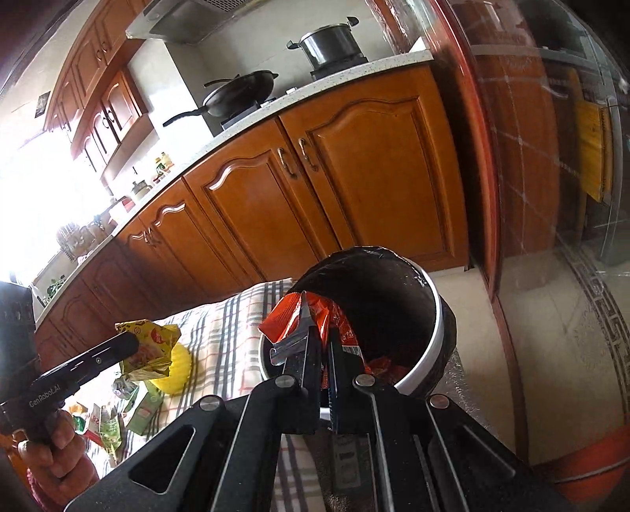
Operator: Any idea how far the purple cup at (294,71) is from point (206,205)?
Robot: The camera can't see the purple cup from here.
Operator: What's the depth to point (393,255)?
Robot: 25.9 centimetres.
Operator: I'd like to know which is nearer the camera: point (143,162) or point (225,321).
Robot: Point (225,321).
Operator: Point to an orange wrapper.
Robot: (315,319)
